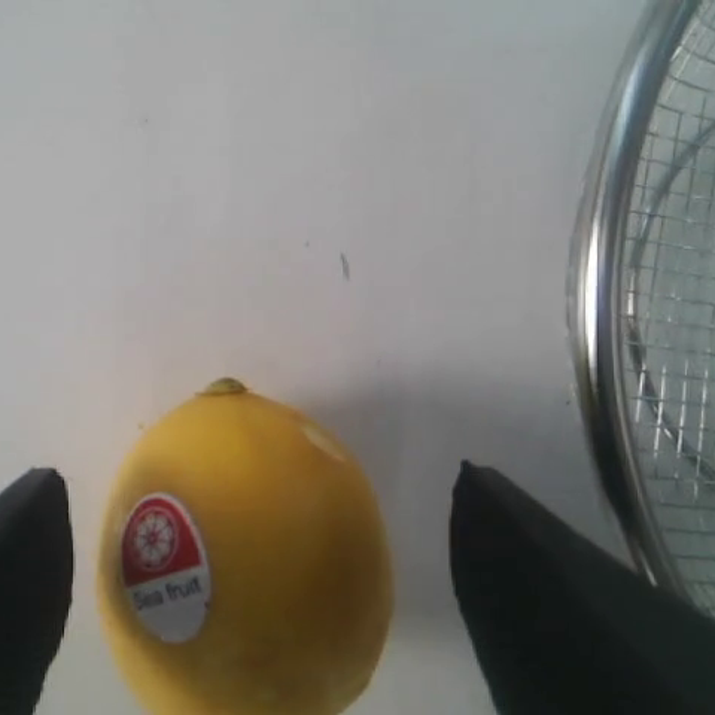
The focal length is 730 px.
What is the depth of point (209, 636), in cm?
12.0
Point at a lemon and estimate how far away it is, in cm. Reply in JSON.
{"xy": [246, 584], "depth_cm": 12.0}
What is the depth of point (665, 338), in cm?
19.0
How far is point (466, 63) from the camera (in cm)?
19.0
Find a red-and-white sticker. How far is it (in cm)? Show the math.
Pixel: (167, 580)
Endpoints: (150, 495), (179, 641)
Size in pixels = sqrt((179 - 150)^2 + (641 - 495)^2) = 149 px
True size ≈ 2.4 cm
Depth = focal length * true size / size in pixels = 730 * 2.4 / 149 = 11.8 cm
